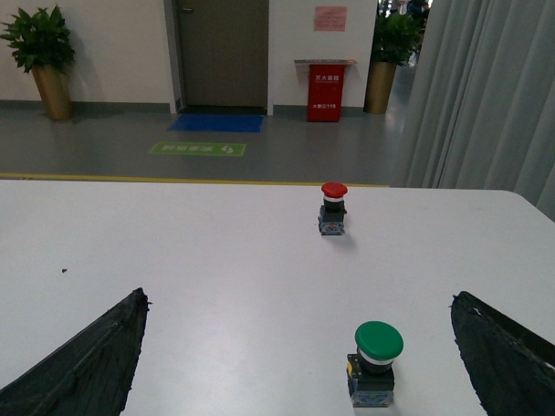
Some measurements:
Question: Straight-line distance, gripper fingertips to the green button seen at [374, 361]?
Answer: Around 0.219 metres

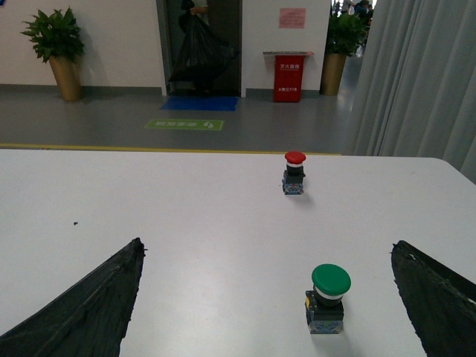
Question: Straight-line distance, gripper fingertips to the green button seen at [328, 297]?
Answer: Around 0.220 metres

